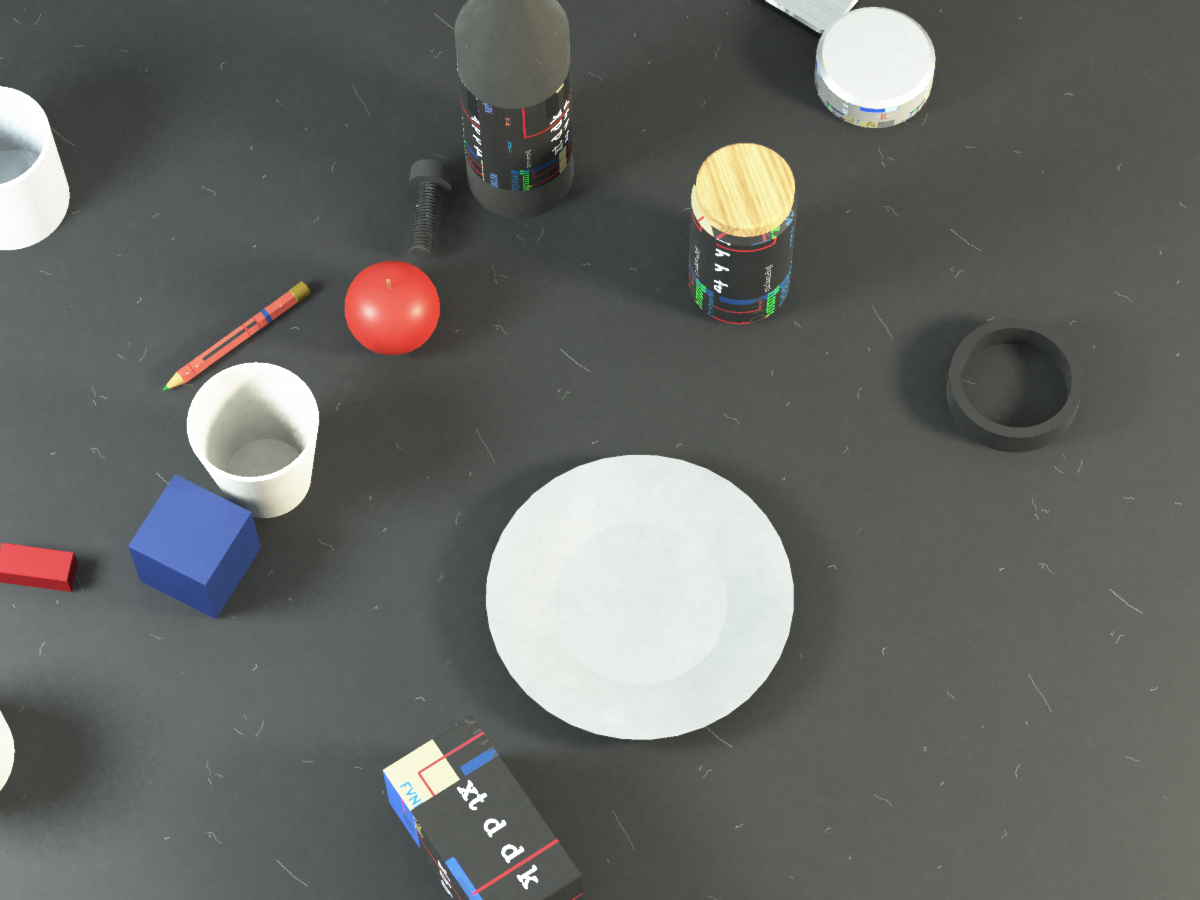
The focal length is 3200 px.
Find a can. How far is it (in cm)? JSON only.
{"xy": [874, 67], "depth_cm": 227.8}
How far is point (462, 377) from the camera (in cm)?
221.5
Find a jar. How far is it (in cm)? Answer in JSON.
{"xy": [742, 233], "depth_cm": 211.3}
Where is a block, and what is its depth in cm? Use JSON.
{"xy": [37, 567], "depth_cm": 213.6}
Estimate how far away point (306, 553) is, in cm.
216.0
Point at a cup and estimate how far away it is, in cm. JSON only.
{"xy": [256, 436], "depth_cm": 218.8}
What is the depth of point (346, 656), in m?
2.128
